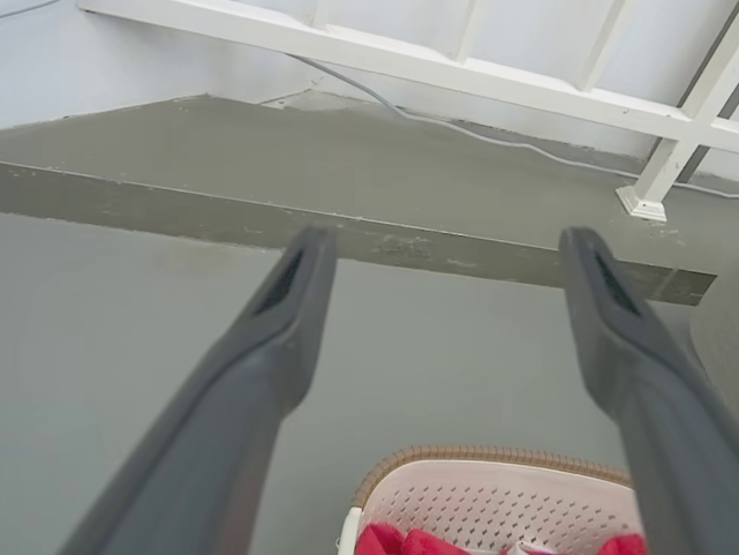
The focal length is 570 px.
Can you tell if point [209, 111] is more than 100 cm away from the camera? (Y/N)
N.
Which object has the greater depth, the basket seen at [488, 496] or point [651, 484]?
The basket seen at [488, 496].
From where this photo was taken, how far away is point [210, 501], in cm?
6.9 cm.
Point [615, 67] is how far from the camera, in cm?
95.1 cm.
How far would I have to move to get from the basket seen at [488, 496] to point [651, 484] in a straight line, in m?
0.456 m.
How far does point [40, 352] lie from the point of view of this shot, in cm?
59.7 cm.
